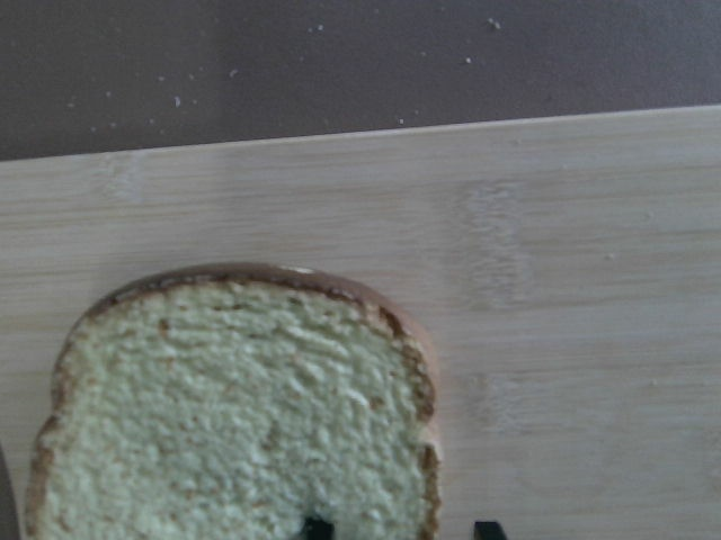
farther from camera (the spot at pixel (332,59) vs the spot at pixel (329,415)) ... the spot at pixel (332,59)
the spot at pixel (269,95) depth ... 170 mm
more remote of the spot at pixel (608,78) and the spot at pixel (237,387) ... the spot at pixel (608,78)
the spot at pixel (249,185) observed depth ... 157 mm
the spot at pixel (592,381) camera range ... 155 mm
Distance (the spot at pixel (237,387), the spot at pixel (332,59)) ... 107 mm
